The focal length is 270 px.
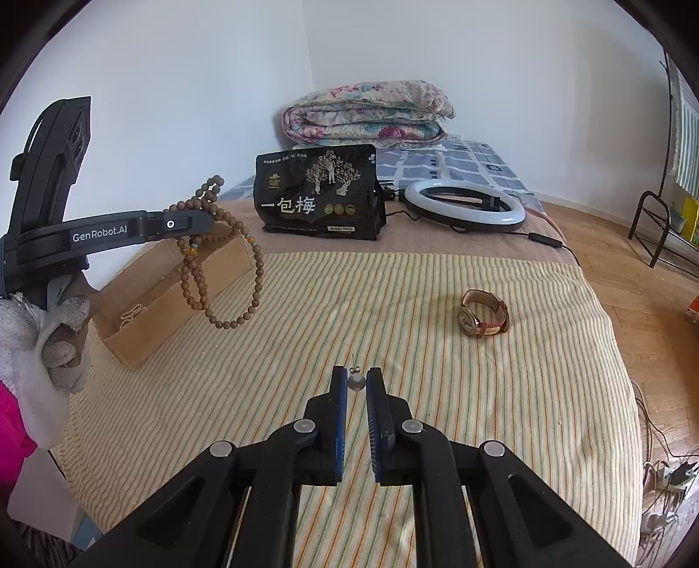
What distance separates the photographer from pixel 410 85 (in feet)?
2.627

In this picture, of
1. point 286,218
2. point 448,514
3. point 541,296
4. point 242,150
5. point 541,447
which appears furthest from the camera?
point 242,150

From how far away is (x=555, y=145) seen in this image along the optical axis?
1.044 meters

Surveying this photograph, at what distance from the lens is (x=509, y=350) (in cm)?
24.4

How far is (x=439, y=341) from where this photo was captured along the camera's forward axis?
26.6 cm

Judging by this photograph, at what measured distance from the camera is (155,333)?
11.18 inches

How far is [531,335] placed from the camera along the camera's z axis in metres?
0.251

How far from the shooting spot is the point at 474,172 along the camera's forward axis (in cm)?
75.0

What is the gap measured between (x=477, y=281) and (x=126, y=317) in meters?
0.546

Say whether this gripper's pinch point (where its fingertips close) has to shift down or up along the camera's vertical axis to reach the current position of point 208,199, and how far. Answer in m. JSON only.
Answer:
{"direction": "up", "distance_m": 0.115}

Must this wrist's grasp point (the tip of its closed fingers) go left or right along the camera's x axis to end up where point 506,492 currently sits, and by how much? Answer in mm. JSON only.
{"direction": "right", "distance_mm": 37}

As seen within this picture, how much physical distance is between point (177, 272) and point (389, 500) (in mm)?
476

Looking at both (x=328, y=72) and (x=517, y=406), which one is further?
(x=328, y=72)

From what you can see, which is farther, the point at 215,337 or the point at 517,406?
the point at 215,337

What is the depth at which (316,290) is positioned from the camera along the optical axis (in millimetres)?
345

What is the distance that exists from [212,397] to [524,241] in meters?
0.515

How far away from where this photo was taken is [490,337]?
258 mm

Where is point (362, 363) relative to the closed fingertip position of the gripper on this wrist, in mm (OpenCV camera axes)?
(10, 22, 128)

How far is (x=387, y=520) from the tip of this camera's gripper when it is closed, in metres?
0.128

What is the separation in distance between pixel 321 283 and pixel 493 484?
32.1 cm

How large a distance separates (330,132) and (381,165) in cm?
39.0

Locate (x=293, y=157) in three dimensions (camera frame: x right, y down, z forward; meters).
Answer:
(-0.100, -0.250, 0.407)

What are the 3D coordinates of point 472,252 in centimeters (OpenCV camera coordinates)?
(18.5, -7.8, 37.9)

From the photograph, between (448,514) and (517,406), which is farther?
(517,406)

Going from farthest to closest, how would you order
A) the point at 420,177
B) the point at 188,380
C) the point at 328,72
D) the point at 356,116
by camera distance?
the point at 328,72
the point at 356,116
the point at 420,177
the point at 188,380

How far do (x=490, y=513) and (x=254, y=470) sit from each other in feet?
0.213

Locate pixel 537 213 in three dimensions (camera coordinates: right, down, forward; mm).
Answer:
(417, -201, 472)
